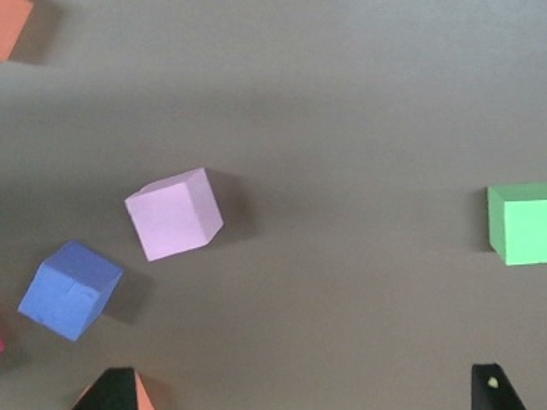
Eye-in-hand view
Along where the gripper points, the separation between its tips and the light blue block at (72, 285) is 358 mm.
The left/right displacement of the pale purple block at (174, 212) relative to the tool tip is 136 mm left.
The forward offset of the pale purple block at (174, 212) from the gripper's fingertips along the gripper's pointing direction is 343 mm.
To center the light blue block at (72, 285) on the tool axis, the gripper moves 238 mm left and 93 mm down.
